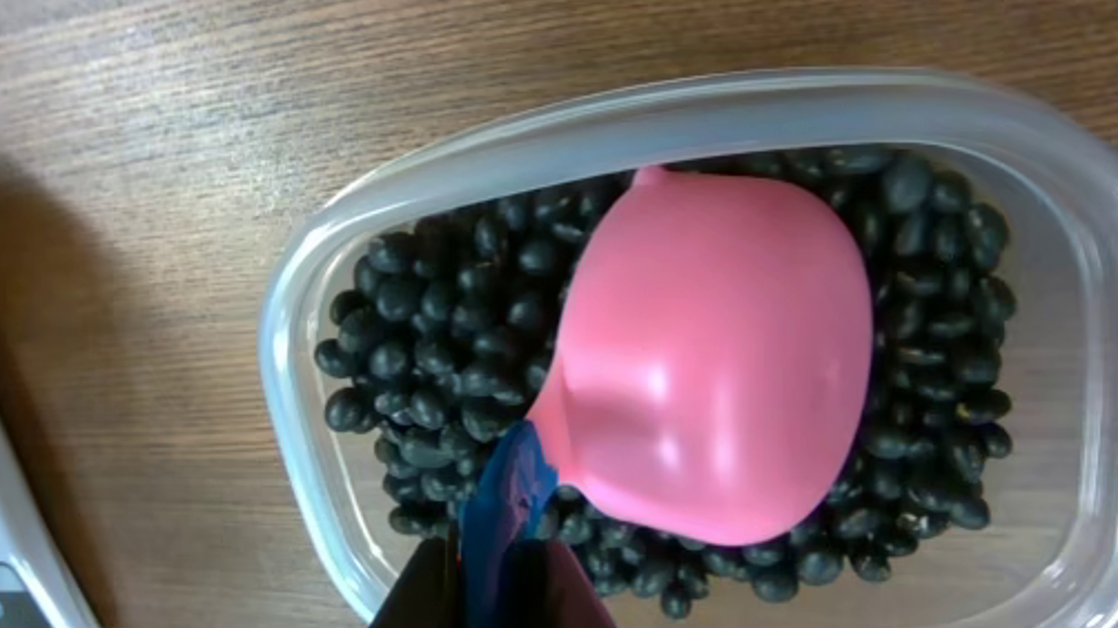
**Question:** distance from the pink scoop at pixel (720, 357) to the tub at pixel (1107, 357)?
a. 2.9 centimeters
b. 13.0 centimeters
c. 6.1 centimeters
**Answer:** c

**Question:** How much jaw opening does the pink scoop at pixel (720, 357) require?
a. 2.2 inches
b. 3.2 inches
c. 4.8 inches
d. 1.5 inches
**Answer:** a

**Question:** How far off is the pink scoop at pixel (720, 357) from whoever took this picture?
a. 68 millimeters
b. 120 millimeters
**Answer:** b

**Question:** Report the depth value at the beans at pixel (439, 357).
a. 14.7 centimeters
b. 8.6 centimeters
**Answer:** a

